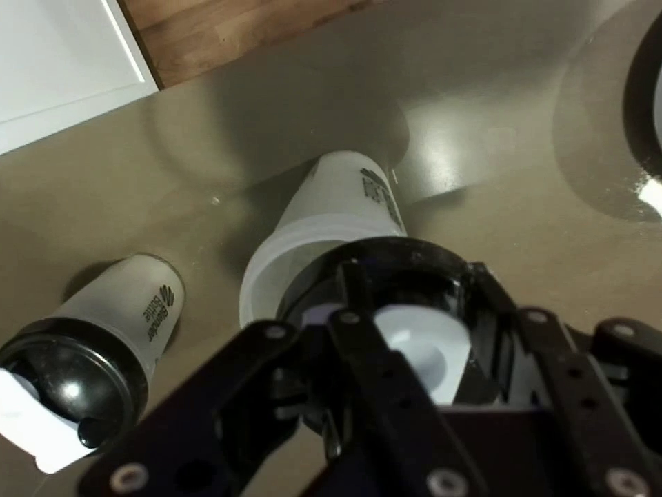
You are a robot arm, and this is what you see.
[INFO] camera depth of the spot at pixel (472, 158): 384 mm.
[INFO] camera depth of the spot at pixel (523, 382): 119 mm.
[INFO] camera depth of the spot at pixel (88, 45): 964 mm.
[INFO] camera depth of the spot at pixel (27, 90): 741 mm.
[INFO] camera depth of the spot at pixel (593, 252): 414 mm.
